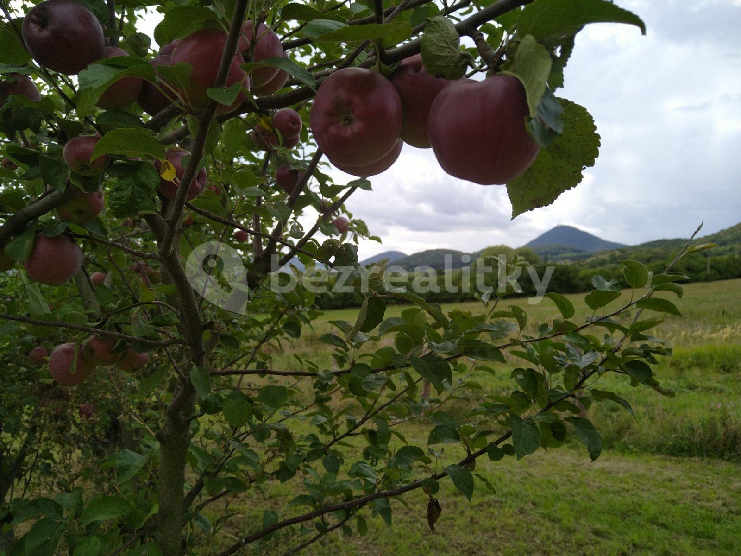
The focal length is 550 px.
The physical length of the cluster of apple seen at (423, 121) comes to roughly 150 mm.
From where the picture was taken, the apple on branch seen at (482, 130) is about 316 mm away.
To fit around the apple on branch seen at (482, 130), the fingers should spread 66 mm.
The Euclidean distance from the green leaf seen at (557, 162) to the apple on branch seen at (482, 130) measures 87 mm.
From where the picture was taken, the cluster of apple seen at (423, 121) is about 388 mm away.
